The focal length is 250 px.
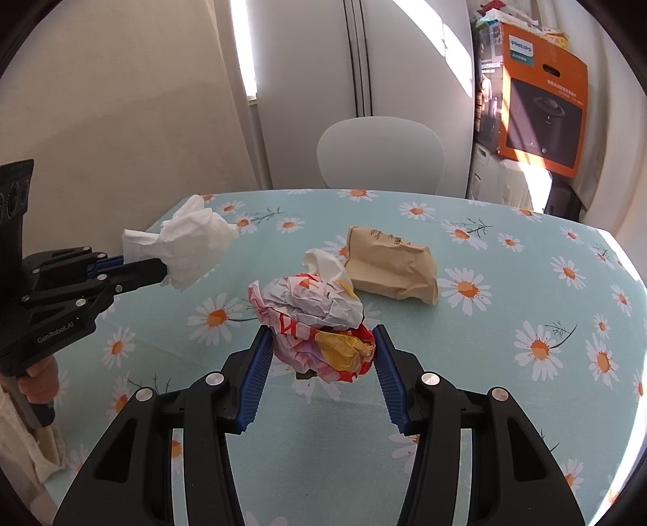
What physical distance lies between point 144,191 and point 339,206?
0.378 metres

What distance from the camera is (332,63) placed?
2.539ft

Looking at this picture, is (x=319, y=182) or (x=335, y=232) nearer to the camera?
(x=335, y=232)

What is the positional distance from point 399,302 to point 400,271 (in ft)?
0.113

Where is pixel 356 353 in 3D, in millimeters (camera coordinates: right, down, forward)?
(17, 36, 102)

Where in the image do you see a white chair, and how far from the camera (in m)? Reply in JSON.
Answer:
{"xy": [378, 153], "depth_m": 0.683}

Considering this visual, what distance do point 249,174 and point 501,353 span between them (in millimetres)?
807

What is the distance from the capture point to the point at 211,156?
565 mm

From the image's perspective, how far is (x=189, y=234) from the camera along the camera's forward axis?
14.0 cm

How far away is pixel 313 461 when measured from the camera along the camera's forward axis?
0.407 feet

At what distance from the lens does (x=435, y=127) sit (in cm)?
85.4

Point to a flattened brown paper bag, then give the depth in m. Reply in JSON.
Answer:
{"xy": [390, 265], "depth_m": 0.200}

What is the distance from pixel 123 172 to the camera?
1.061ft

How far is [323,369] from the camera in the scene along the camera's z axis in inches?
4.06

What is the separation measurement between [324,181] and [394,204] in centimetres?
47.6

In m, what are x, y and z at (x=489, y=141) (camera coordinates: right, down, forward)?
(0.656, -0.494, 0.685)

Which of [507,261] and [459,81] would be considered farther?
[459,81]

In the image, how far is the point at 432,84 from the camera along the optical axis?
0.728 metres

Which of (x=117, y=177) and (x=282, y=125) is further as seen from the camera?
(x=282, y=125)
